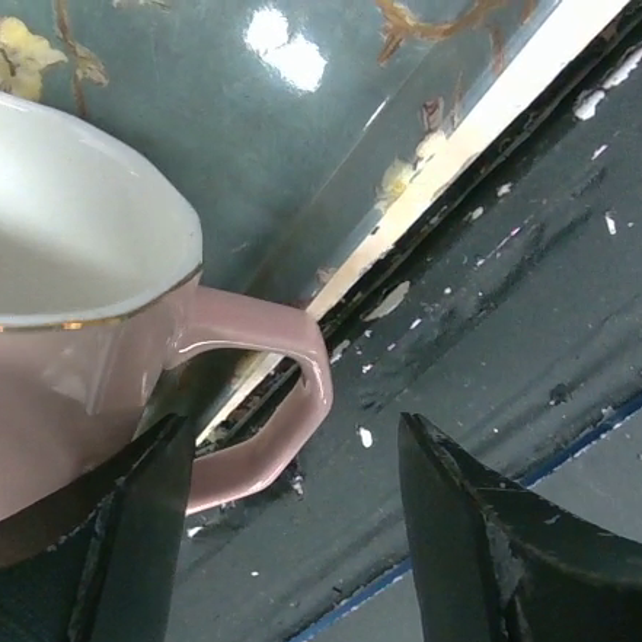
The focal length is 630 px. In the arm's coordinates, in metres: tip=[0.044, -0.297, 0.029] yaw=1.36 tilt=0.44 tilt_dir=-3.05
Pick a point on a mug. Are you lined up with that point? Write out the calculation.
Mug: pixel (26, 248)
Where the gripper would land: (292, 431)
Error right in the image ≈ -0.039 m
Error up in the image ≈ 0.053 m
Image right, in the arm's axes = (cos(yaw), sin(yaw)) = (cos(1.36), sin(1.36)) = (0.209, 0.978)
Image up, in the arm's axes = (-sin(yaw), cos(yaw)) = (-0.978, 0.209)
Move = error right × image right + error up × image up = -0.039 × (0.209, 0.978) + 0.053 × (-0.978, 0.209) = (-0.060, -0.027) m
Target = tip + move = (0.044, -0.297) + (-0.060, -0.027) = (-0.016, -0.324) m
Length of the move = √((-0.060)² + (-0.027)²) = 0.066 m
Lined up (within 0.02 m)? 0.066 ≥ 0.02, so no
